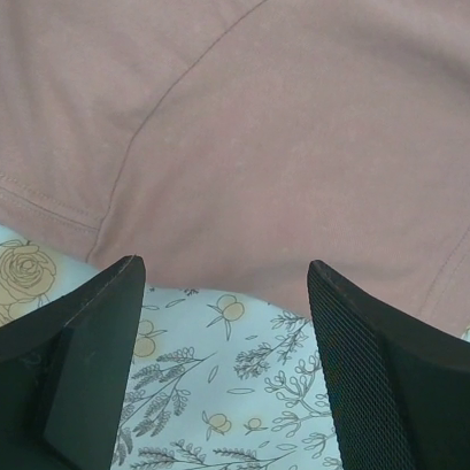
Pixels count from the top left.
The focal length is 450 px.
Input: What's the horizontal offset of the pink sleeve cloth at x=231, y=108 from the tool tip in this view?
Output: 3 millimeters to the right
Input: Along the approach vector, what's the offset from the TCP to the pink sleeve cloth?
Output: Around 77 millimeters
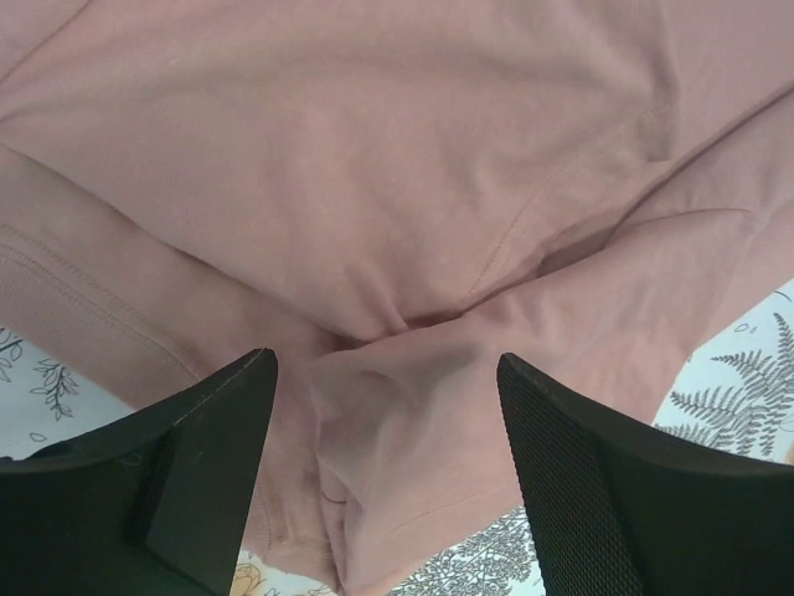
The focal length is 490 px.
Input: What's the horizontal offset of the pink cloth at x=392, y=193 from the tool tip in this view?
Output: 3 millimeters to the right
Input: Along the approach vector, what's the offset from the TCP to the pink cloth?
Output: Around 62 millimeters
